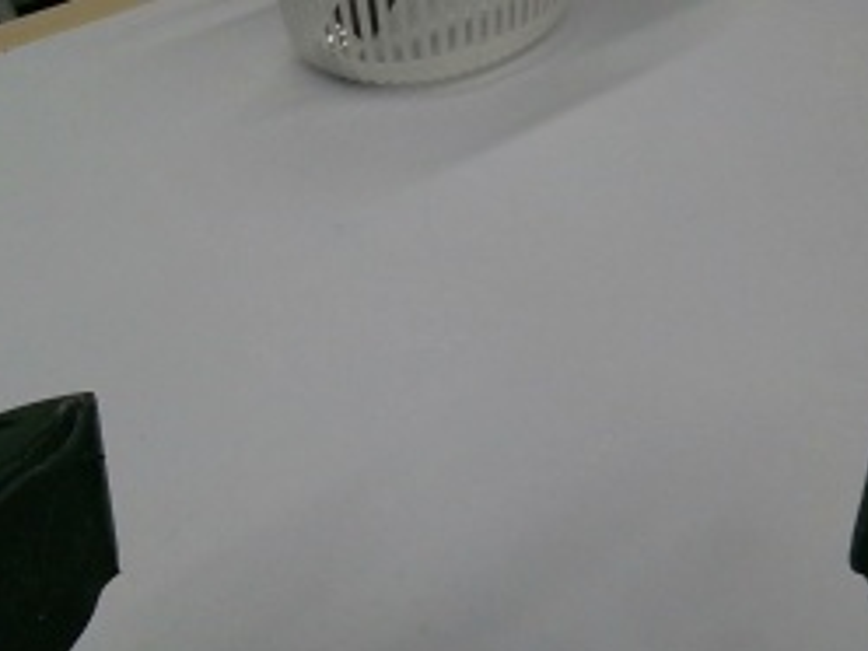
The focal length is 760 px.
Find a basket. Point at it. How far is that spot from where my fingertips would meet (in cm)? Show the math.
Where the fingertips would meet: pixel (499, 464), depth ≈ 11.2 cm
Basket: pixel (425, 40), depth ≈ 28.1 cm
Ahead = object depth − fingertip depth = 28.1 − 11.2 = 16.9 cm
Right of the fingertips ≈ -1.1 cm
Down from the fingertips ≈ -14.7 cm
Straight-line distance = √(ahead² + right² + down²) = √(16.9² + (-1.1)² + (-14.7)²) = 22.4 cm
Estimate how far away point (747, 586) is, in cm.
15.1
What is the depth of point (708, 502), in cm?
16.4
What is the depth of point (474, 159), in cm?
26.0
